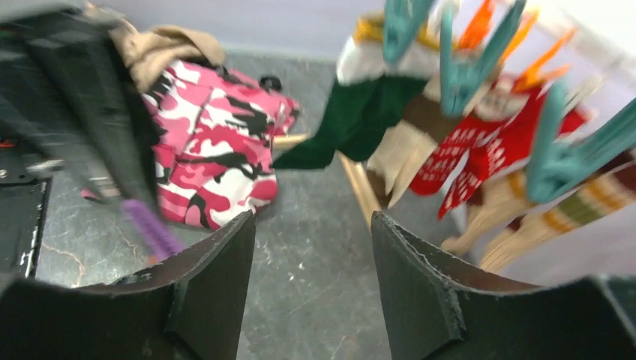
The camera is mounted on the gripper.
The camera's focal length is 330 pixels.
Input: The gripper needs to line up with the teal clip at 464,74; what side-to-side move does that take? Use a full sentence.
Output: To line the gripper up with the teal clip at 464,74, it needs to move 13.8 centimeters right.
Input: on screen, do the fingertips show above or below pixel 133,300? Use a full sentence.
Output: In the image, the fingertips are above pixel 133,300.
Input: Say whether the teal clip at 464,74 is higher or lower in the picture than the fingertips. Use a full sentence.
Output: In the picture, the teal clip at 464,74 appears higher than the fingertips.
